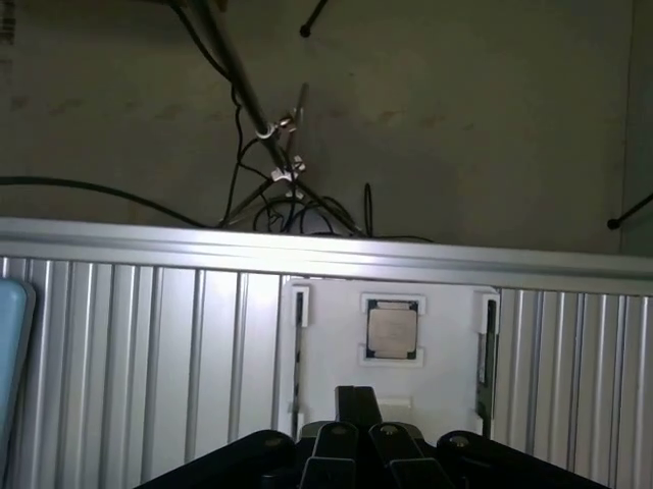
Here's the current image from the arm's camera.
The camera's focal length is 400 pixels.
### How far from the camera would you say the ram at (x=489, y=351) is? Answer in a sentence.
In this image, the depth of the ram at (x=489, y=351) is roughly 13.6 inches.

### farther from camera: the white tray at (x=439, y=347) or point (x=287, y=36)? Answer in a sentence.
In this photo, of the white tray at (x=439, y=347) and point (x=287, y=36), the more distant one is point (x=287, y=36).

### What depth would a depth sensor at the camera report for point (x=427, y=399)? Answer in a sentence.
From where the picture was taken, point (x=427, y=399) is about 14.3 inches away.

